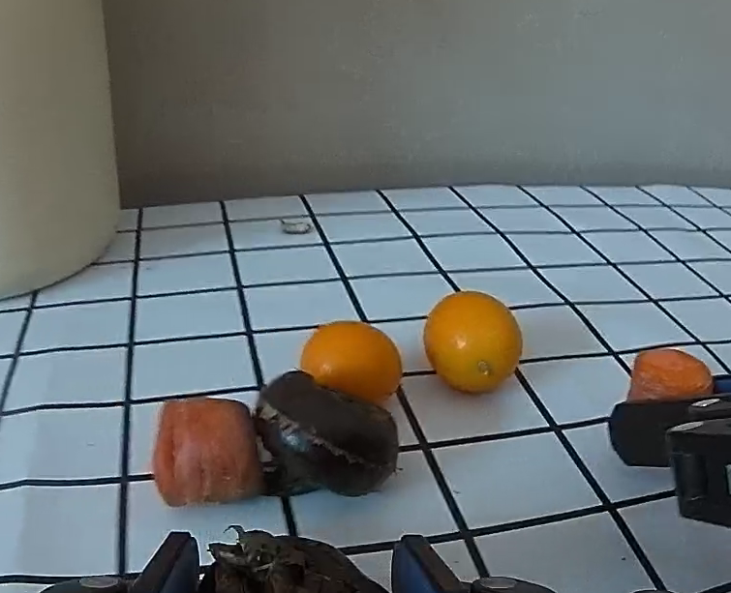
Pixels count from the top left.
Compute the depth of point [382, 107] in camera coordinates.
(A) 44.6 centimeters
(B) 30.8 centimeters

A

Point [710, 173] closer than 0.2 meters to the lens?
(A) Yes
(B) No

B

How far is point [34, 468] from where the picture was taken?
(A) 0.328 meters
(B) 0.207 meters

B

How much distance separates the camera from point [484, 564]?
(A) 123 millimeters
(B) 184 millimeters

B

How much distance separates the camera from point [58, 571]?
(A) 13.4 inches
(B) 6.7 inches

B

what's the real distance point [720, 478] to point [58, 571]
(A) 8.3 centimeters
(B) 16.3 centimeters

B

